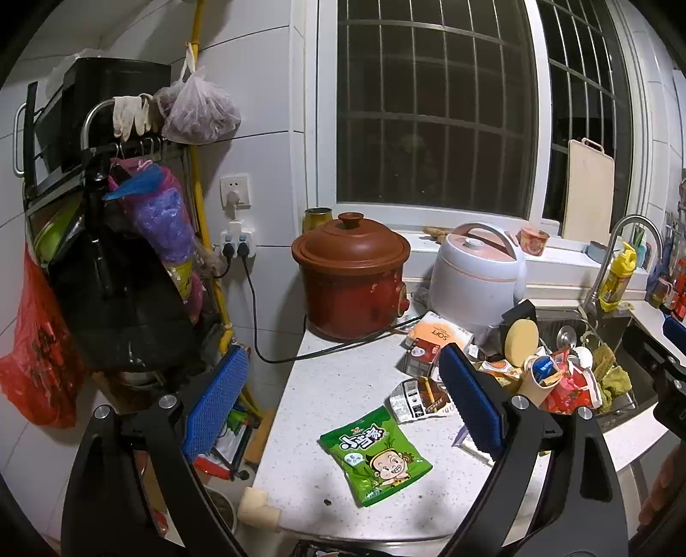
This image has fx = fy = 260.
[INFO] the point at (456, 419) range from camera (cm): 34.5
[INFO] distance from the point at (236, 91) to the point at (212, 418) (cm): 67.8
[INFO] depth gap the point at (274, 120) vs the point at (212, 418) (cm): 44.4
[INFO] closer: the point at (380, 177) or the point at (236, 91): point at (236, 91)
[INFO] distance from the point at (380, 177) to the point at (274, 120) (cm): 42.7
